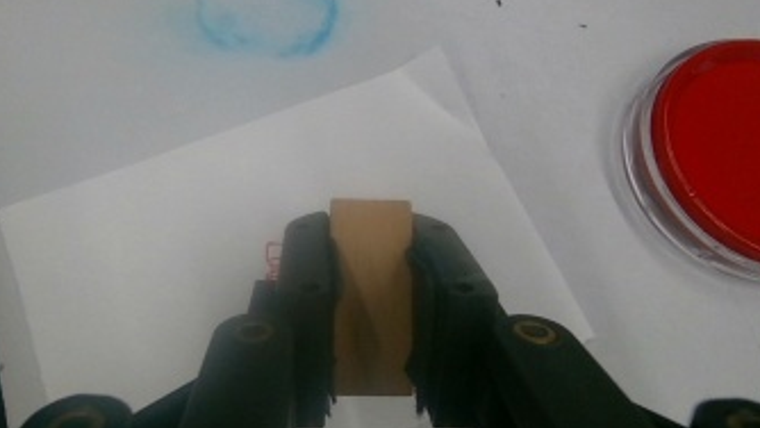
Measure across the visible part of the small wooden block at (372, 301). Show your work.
Actual size ≈ 3.7 cm
Edge pixels: (372, 201), (372, 394)
Size in the image = 394 - 201 = 193 px
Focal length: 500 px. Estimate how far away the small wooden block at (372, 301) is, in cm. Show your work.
Depth = focal length × actual size / size in the image = 500 × 3.7 / 193 = 9.6 cm
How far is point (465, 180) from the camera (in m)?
0.157
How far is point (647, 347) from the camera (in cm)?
14.6
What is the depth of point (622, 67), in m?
0.172
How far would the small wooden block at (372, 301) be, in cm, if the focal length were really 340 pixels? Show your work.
Depth = focal length × actual size / size in the image = 340 × 3.7 / 193 = 6.5 cm
